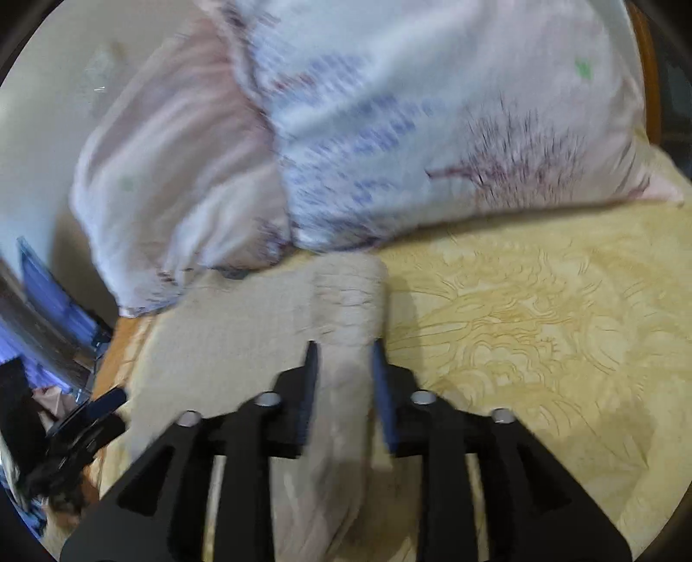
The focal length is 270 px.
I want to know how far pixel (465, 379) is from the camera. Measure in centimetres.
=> about 14.7 centimetres
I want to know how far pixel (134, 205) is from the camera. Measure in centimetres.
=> about 26.7 centimetres
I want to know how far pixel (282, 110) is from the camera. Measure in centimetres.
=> about 21.6 centimetres
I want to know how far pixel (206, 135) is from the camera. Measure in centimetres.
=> about 23.9 centimetres
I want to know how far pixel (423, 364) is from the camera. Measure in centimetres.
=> about 16.7 centimetres
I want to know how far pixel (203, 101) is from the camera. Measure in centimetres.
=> about 21.7 centimetres
